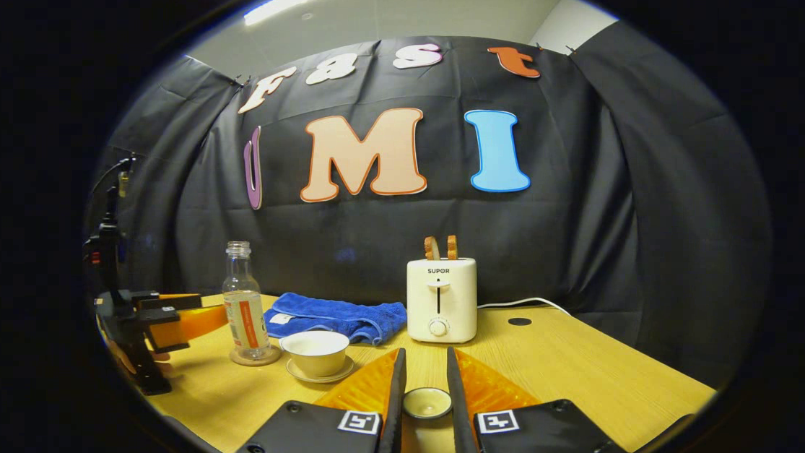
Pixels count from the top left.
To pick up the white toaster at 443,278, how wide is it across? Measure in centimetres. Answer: 12 centimetres
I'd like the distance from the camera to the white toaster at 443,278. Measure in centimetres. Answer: 38 centimetres
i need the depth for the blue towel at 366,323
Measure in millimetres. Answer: 411 millimetres
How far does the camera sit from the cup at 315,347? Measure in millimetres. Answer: 255 millimetres
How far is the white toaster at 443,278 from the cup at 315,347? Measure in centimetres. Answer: 24 centimetres
